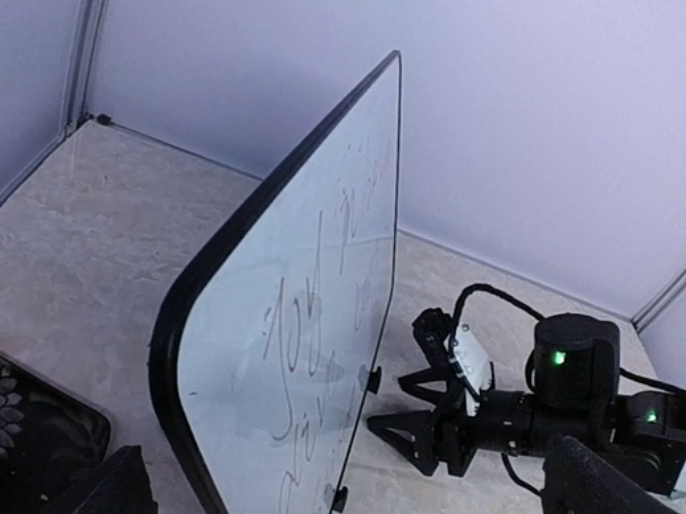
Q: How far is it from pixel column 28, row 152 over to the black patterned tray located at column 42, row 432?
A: 42.2 cm
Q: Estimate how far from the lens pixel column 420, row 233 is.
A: 78.2 cm
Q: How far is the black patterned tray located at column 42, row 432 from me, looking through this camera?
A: 28.6 cm
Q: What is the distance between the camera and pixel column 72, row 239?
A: 44.7 cm
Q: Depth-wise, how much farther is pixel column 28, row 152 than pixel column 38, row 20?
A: 11.2 cm
